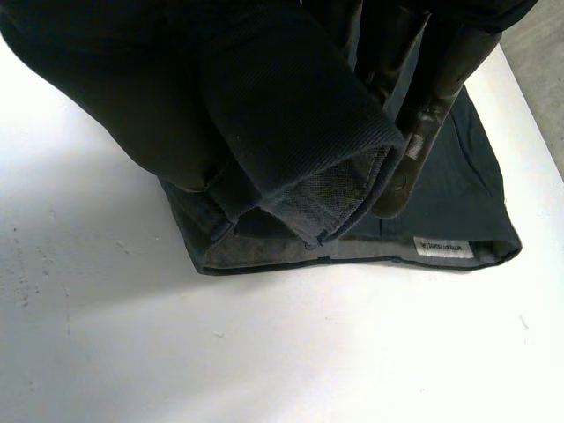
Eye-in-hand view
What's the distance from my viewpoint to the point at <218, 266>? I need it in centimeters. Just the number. 18.0
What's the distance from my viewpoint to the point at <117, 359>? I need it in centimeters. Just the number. 14.5
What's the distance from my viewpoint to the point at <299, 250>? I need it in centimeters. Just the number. 21.1
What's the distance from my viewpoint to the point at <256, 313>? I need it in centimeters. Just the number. 19.0
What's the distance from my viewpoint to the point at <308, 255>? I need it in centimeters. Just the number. 21.7
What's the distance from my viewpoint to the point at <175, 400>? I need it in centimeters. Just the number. 15.3
